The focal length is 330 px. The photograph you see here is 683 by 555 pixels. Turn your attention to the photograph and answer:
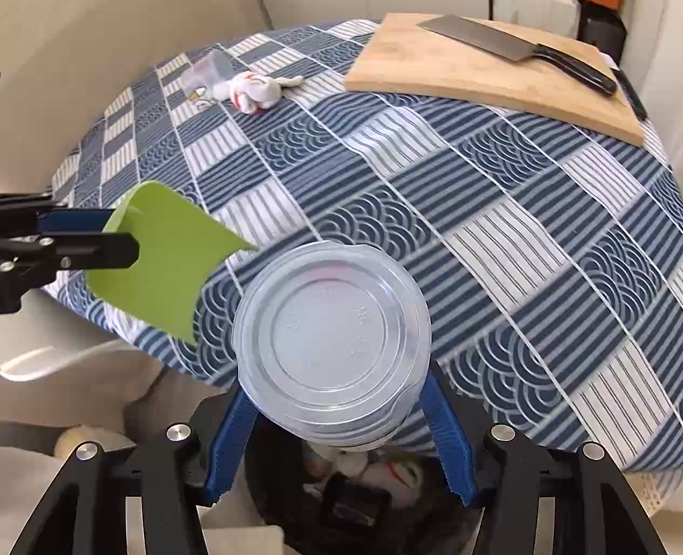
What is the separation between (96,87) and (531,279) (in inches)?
34.21

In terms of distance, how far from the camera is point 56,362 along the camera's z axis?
0.237m

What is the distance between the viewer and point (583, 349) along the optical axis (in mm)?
180

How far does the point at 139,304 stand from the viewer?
0.534ft

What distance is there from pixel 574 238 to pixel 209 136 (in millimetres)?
412

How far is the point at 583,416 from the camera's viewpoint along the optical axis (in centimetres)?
16.1

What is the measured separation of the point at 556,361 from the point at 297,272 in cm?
18.8

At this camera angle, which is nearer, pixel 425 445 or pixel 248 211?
pixel 425 445

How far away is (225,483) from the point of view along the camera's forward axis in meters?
0.066

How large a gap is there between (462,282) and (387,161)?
0.132 metres

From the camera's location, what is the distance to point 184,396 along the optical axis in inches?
37.75

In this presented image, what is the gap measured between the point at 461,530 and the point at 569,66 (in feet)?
1.688

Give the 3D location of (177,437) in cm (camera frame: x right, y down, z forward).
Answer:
(-4.1, 4.0, 6.9)

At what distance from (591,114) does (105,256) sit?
43.1 centimetres

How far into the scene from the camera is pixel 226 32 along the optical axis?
83.5 centimetres

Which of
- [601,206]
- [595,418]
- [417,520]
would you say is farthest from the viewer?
[417,520]

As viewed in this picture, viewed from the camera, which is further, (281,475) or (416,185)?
(281,475)

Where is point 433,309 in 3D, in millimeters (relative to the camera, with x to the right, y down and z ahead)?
(62, 21, 218)

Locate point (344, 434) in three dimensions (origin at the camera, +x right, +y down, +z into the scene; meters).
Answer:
(0.001, 0.046, 0.089)

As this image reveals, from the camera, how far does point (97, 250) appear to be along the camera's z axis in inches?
4.59

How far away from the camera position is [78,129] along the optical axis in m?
0.502

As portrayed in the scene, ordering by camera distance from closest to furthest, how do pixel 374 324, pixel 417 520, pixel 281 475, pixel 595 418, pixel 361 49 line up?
pixel 374 324, pixel 595 418, pixel 417 520, pixel 281 475, pixel 361 49

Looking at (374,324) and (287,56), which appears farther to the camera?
(287,56)
